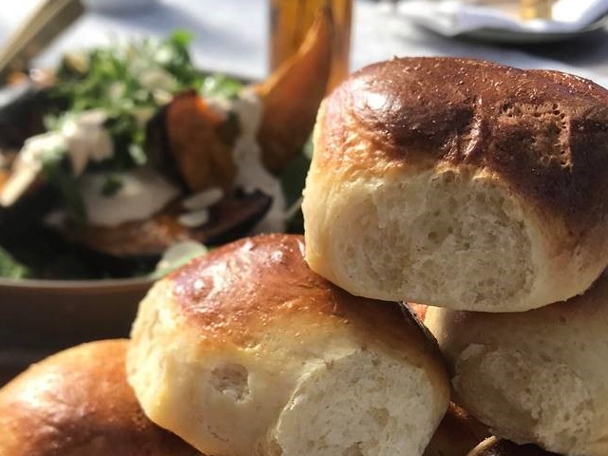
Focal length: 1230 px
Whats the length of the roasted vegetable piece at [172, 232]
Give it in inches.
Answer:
3.3 inches
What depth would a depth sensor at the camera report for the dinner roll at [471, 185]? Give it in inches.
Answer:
10.8 inches
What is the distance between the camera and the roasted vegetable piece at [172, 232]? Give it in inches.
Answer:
20.2 inches
